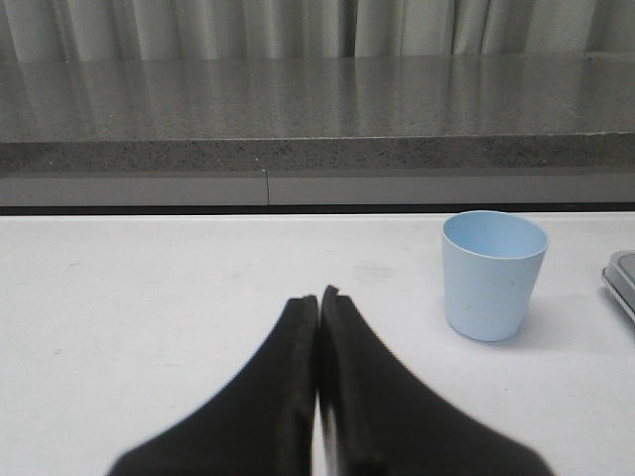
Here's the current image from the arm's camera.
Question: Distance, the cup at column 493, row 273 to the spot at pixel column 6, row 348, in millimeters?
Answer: 376 millimeters

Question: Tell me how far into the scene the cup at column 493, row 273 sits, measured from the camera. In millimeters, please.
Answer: 344 millimeters

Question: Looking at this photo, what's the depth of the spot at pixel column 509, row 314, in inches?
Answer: 14.3 inches

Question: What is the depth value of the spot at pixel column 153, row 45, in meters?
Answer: 1.112 meters

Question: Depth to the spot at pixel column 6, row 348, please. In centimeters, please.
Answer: 38.5 centimeters

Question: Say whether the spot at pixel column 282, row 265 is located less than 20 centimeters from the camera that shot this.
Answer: No

